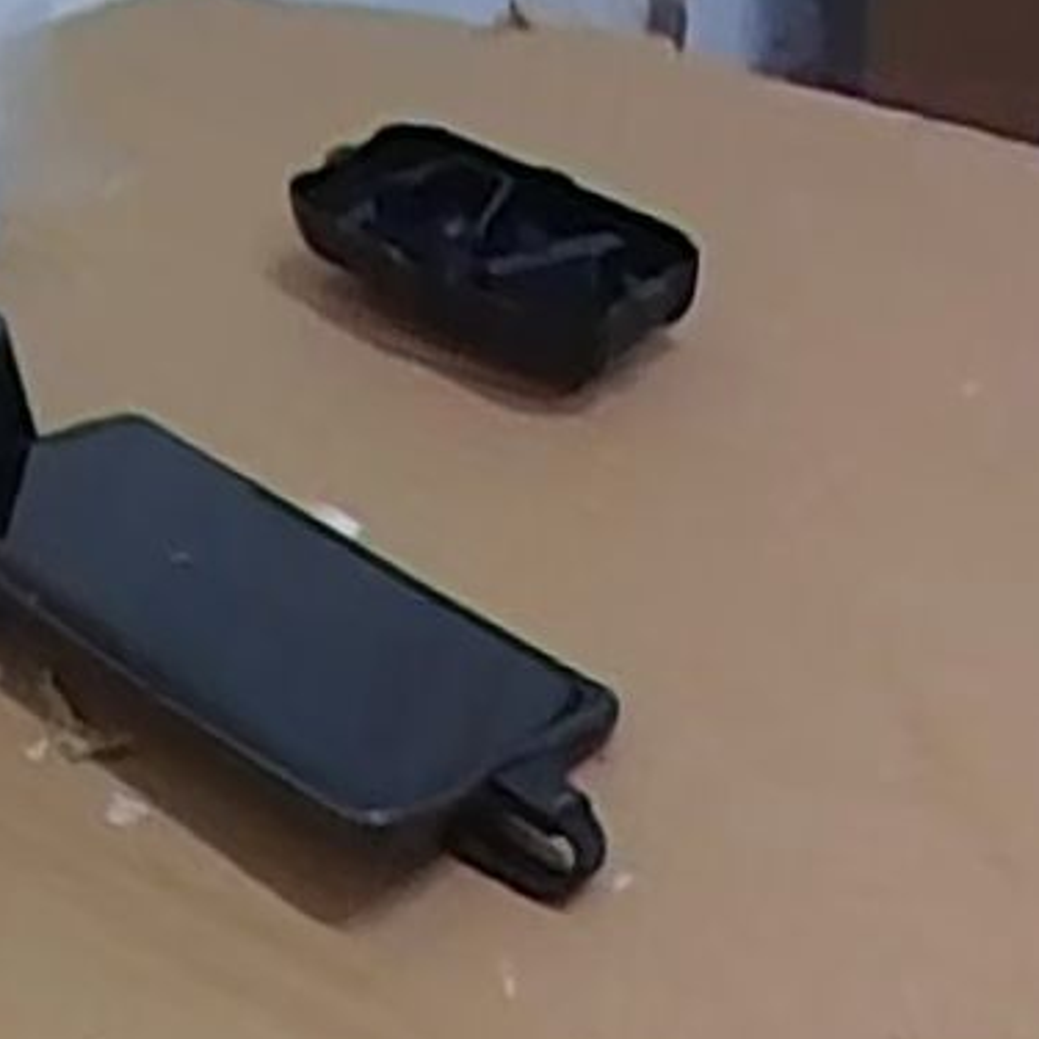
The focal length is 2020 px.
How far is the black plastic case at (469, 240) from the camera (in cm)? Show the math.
Edge pixels: (308, 169), (655, 332)
Actual span ~ 9.8 cm
Span in pixels = sqrt((655 - 308)**2 + (332 - 169)**2) = 383 px
Distance = focal length * actual span / span in pixels = 2020 * 9.8 / 383 = 51.7 cm
